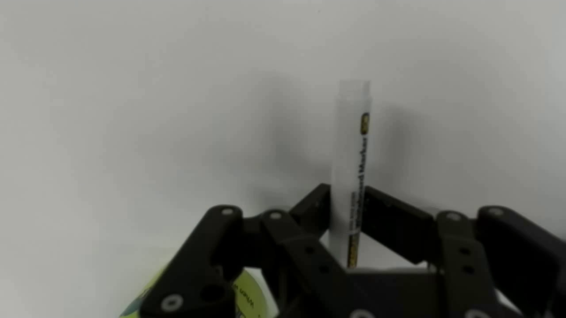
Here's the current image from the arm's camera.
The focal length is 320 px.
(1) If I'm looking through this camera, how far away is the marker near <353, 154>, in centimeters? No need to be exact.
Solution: 14 cm.
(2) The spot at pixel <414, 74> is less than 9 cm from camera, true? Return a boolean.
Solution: False
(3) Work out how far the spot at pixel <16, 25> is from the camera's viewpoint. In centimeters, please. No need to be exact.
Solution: 19 cm.
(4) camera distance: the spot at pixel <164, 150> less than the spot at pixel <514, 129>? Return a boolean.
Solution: False
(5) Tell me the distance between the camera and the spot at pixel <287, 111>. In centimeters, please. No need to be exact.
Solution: 18 cm.
